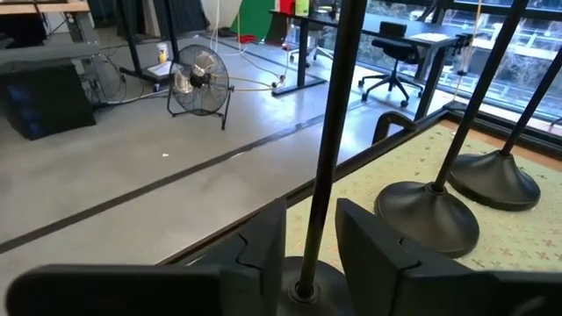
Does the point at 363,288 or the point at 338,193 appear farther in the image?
the point at 338,193

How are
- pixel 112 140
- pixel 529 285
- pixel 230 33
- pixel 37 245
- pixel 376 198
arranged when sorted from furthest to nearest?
pixel 230 33, pixel 112 140, pixel 37 245, pixel 376 198, pixel 529 285

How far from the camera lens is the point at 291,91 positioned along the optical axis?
3.090 meters

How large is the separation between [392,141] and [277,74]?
3126mm

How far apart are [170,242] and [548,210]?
143.9cm

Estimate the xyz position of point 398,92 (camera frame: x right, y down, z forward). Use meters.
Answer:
(1.283, -0.764, 3.173)

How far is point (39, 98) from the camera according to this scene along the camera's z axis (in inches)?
79.02

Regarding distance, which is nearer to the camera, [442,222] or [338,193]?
[442,222]

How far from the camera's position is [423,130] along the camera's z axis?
24.32 inches

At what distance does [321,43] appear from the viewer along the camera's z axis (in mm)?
4070

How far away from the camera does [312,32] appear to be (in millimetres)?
3610

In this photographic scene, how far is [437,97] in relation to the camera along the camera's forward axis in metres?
2.825

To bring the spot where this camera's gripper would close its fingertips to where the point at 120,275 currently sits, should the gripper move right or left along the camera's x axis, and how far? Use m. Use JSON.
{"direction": "left", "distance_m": 0.030}

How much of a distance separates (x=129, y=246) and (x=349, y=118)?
1.999m

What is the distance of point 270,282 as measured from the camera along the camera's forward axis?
0.069m

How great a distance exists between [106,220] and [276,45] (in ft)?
12.852

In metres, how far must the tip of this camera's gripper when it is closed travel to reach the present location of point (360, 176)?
0.146

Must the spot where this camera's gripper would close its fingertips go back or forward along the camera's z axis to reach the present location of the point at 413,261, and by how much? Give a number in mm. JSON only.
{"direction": "back", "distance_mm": 49}

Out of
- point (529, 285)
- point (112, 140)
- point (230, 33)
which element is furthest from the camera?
point (230, 33)

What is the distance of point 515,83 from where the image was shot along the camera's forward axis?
279.9 cm

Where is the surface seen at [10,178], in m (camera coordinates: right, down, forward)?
(-1.663, 0.109, 1.717)

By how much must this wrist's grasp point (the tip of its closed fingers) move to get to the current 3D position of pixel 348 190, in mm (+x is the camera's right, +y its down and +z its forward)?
(42, 5, 120)

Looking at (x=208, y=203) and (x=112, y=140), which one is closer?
(x=208, y=203)

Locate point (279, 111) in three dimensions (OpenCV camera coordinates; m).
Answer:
(-0.037, -0.468, 2.676)

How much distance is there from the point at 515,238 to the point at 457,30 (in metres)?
2.368

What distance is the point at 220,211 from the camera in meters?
1.577

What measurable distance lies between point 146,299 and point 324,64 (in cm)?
406.3
